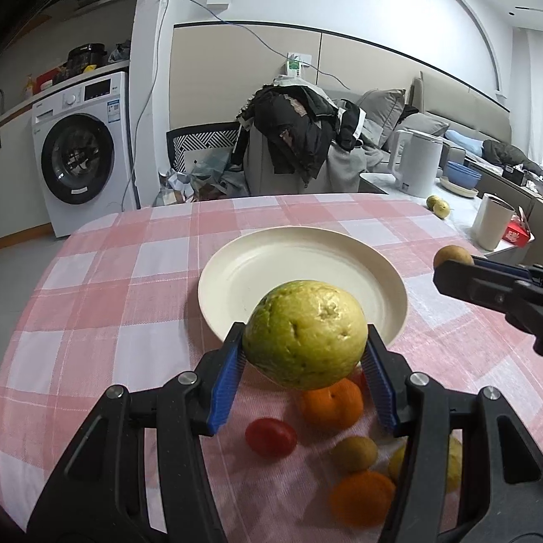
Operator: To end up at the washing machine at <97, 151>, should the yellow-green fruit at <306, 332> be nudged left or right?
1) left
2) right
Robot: 1) left
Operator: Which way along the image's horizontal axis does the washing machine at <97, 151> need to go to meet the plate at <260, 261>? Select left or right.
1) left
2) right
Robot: 2) right
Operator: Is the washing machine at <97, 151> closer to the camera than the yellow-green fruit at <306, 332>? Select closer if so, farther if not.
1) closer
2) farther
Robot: 2) farther
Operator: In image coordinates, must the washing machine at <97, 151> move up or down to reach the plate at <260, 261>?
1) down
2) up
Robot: 1) down
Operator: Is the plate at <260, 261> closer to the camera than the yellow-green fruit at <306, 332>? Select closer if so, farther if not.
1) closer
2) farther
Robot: 2) farther
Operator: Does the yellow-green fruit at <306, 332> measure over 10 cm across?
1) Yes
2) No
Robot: 2) No
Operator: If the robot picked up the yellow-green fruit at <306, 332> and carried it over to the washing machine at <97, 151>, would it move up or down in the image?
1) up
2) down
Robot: 1) up
